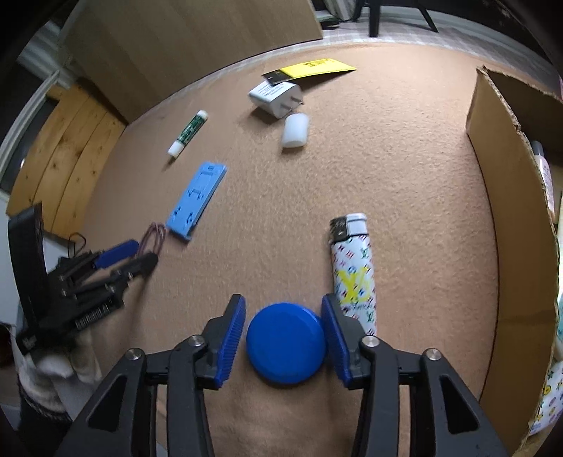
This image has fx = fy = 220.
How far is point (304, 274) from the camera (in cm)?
13.7
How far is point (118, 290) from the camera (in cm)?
13.9
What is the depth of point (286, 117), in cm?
18.4
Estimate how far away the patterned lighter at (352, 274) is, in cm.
12.6
